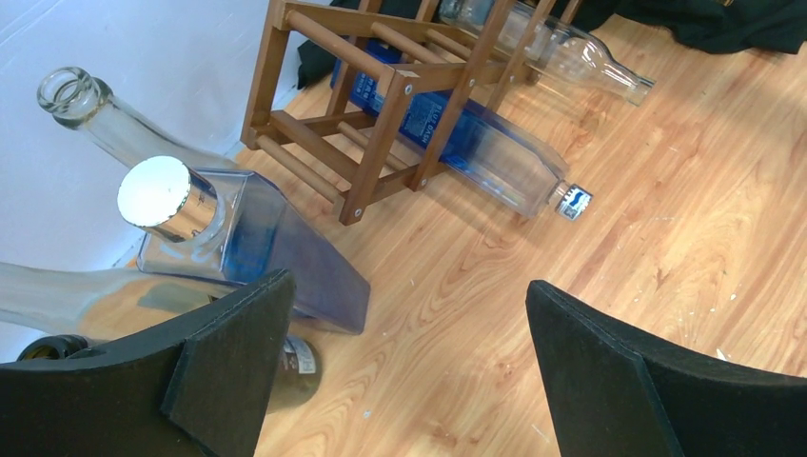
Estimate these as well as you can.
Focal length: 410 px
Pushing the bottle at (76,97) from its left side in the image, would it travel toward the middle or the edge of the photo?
The middle
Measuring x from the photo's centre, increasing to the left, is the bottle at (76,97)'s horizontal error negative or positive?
Positive
